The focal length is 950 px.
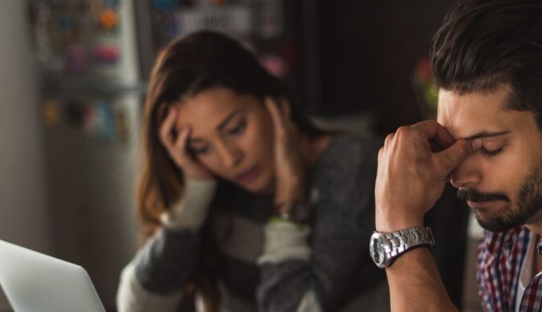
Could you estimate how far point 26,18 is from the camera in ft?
11.3

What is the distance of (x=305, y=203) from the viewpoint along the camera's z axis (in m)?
1.79

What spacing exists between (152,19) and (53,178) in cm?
85

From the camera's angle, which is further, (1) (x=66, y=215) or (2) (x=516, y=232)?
(1) (x=66, y=215)

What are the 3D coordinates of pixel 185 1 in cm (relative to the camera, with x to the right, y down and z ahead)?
(-27, -50, 308)

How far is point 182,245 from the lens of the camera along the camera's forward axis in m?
1.85

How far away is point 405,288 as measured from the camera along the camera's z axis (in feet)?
3.68

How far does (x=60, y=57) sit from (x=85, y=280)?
7.30 feet

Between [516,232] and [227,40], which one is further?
[227,40]

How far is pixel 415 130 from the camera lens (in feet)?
3.97

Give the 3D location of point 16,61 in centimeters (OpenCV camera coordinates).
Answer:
(-91, -34, 347)

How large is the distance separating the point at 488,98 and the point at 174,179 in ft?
3.11

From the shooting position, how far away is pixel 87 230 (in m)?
3.42

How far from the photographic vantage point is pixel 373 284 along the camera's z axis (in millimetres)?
1768

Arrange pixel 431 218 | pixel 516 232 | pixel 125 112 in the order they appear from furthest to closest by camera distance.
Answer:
pixel 125 112
pixel 431 218
pixel 516 232

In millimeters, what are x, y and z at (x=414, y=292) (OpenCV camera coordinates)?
(169, 161, 1113)

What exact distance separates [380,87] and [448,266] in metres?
1.91

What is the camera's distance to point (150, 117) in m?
1.88

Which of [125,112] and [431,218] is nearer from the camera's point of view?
[431,218]

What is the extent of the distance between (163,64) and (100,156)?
148cm

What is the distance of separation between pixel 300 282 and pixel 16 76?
6.91 ft

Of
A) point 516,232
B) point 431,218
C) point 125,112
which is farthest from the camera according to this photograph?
point 125,112

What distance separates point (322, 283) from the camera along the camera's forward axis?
5.48 feet
